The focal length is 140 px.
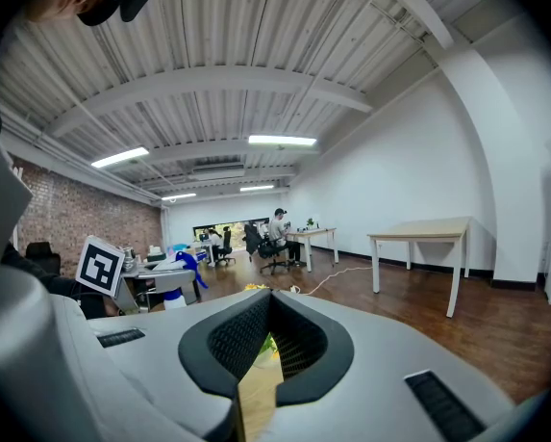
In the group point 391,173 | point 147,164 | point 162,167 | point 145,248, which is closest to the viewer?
point 391,173

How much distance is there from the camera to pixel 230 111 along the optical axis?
6.932ft

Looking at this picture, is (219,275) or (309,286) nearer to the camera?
(309,286)

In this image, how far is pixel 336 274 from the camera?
240.3 cm

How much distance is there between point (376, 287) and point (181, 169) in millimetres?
5105

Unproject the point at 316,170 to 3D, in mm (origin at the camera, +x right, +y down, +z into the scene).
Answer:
(1212, -1456, 4013)

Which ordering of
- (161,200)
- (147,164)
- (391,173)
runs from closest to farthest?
(391,173) < (147,164) < (161,200)

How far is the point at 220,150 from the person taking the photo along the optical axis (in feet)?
9.480

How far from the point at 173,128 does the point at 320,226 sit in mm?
4331

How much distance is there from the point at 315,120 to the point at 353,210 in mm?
2137

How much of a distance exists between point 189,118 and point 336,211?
147.17 inches

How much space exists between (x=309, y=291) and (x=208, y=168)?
3.786 meters

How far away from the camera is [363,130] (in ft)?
7.567

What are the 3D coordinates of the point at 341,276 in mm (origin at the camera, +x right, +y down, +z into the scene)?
(1123, 953, 2273)

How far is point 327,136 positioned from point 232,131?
231.6cm

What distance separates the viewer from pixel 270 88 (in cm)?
150.5

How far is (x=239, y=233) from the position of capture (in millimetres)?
5448

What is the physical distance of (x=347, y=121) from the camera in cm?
253.0

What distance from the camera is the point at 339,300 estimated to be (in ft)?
5.326

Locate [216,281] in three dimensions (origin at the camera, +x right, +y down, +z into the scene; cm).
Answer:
(-127.2, 133.1, 292.7)

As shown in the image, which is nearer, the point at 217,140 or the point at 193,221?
the point at 217,140

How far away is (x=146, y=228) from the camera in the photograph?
4151 millimetres

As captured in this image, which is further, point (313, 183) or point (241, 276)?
point (313, 183)
